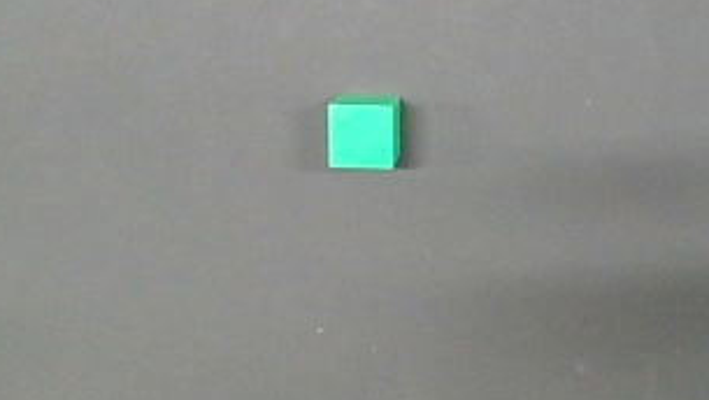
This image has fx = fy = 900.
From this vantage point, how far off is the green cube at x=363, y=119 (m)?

~0.483 meters.

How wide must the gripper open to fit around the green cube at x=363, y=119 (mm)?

~38 millimeters.

